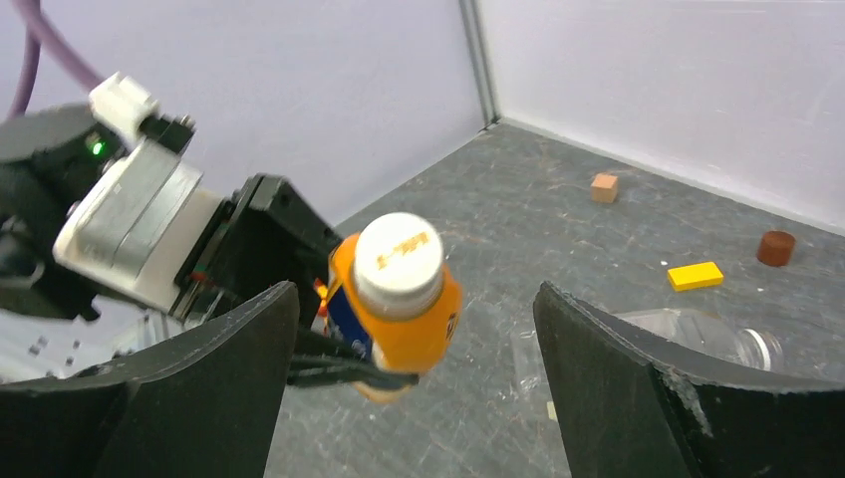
> Reading the image from its right edge, does the small dark brown cylinder seen at (778, 241) come later than the white cap seen at (397, 268)?
no
> If this photo were flipped top to bottom, which half would the yellow block seen at (694, 276) appear in, left or right?
right
> Viewing this image upside down (turned, not mirrored), which side of the white cap seen at (397, 268) is the small dark brown cylinder seen at (778, 241) on, left or right?
left
